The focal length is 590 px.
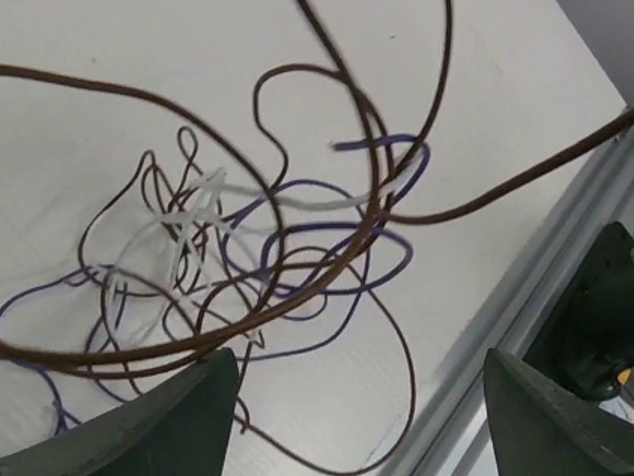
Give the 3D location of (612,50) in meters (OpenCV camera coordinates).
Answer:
(0.312, -0.199, 0.626)

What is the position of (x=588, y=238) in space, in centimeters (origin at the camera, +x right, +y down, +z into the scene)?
(22.2, 0.0, 47.4)

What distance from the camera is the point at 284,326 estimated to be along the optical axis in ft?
1.061

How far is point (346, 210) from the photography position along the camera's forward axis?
36.7 centimetres

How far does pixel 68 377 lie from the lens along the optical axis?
0.266 m

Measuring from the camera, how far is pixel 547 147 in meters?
0.486

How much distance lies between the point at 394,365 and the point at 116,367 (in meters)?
0.158

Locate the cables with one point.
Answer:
[227, 248]

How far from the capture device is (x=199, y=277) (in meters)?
0.310

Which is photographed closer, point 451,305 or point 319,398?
point 319,398

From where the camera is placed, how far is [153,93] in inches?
13.17

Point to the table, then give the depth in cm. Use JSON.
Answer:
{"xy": [32, 3], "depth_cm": 32.2}

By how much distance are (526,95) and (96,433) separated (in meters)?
0.474

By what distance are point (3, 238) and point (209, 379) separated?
0.192 m

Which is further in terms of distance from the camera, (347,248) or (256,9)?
(256,9)

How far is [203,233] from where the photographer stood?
32.0cm

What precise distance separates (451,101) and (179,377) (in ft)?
1.209

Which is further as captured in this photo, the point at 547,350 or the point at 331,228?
the point at 547,350

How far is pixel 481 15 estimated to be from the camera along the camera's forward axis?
19.78 inches
